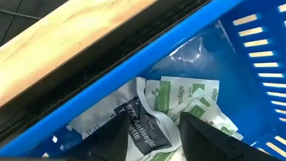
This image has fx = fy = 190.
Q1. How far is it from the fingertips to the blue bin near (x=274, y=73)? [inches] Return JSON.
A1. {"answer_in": 3.0}

